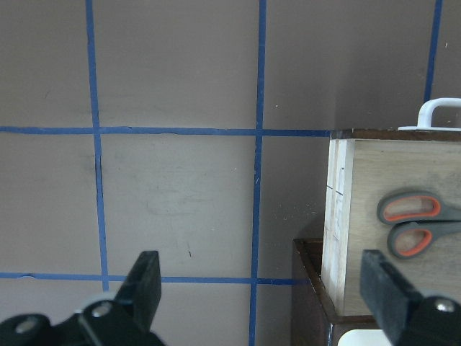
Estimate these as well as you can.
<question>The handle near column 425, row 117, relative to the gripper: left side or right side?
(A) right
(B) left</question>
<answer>(A)</answer>
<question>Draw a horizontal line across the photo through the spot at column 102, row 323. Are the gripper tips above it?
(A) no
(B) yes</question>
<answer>(B)</answer>
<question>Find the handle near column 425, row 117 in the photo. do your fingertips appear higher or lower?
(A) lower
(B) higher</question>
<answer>(A)</answer>
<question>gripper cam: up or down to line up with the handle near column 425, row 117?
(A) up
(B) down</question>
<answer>(A)</answer>
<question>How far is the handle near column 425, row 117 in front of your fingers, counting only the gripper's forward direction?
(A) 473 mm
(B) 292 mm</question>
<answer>(B)</answer>
